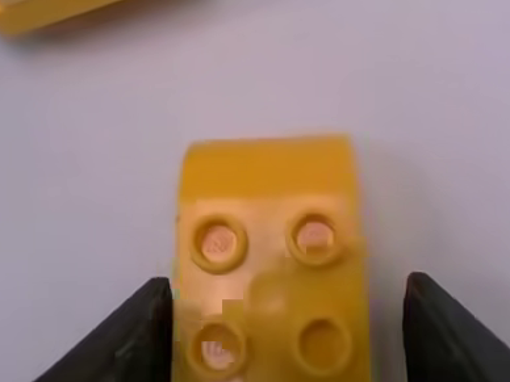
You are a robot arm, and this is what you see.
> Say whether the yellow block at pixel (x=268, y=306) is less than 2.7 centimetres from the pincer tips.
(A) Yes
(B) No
A
